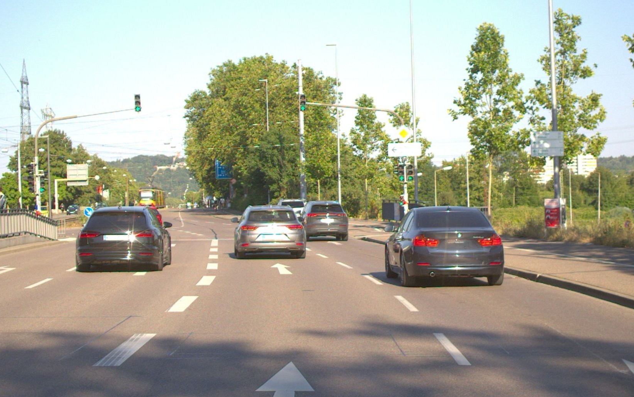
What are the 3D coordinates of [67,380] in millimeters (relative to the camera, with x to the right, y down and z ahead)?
(-2157, 1557, 11454)

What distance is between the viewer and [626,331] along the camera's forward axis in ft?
50.2

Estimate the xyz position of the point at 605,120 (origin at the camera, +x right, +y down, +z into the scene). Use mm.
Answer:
(9722, -2603, 44703)

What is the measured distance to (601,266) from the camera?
26.2 m

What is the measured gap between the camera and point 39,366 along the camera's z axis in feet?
40.8

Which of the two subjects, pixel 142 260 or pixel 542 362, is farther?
pixel 142 260

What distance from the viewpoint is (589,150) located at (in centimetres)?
4418

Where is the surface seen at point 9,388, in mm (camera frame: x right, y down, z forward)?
(-2555, 1564, 10990)

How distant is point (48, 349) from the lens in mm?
13863

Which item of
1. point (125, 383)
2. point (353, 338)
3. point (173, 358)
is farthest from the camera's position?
point (353, 338)

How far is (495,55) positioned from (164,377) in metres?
45.6

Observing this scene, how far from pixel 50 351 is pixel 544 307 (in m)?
7.75

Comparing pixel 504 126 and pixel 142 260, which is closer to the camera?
pixel 142 260

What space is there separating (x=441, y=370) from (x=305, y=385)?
61.6 inches

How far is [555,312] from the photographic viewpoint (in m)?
17.8

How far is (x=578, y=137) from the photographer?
43.5 m

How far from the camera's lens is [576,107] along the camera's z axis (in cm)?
4462

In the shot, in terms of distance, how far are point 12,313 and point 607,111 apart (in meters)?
30.6

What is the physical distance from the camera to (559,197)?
132ft

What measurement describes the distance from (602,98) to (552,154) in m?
5.64

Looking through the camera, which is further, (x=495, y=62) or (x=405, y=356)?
(x=495, y=62)

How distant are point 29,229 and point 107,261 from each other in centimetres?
1956

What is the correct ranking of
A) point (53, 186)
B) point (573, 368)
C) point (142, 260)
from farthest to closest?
point (53, 186) → point (142, 260) → point (573, 368)
